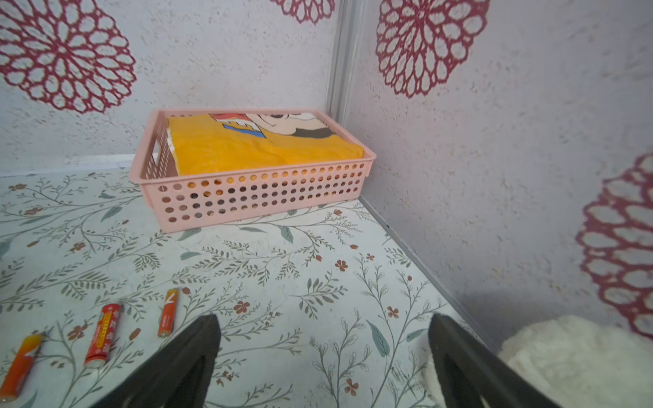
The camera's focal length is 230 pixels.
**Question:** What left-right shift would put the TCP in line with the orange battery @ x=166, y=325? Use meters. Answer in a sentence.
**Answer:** The side-to-side move that centers the gripper on the orange battery @ x=166, y=325 is 0.147 meters to the left.

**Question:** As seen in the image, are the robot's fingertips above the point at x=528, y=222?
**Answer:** No.

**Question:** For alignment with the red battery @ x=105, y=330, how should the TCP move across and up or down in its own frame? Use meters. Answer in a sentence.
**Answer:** To center the red battery @ x=105, y=330 on the tool axis, the gripper moves 0.191 meters to the left and 0.096 meters down.

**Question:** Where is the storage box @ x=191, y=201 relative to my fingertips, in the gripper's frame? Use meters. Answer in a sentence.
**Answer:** In the end effector's own frame, reaching the storage box @ x=191, y=201 takes a move of 0.170 meters to the left, 0.043 meters down and 0.195 meters forward.

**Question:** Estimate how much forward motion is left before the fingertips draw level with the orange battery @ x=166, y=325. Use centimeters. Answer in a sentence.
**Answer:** Along where the gripper points, the separation between its tips and the orange battery @ x=166, y=325 is 7.7 centimeters.

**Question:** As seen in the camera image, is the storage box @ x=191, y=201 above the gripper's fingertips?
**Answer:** Yes.

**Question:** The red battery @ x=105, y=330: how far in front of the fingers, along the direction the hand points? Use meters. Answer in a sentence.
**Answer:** In the gripper's forward direction, the gap from the tips to the red battery @ x=105, y=330 measures 0.066 meters.

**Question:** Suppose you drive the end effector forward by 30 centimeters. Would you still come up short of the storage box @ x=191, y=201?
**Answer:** No

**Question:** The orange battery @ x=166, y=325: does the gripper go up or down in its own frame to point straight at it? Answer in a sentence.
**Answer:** In the tool frame, pointing straight at the orange battery @ x=166, y=325 requires the gripper to move down.

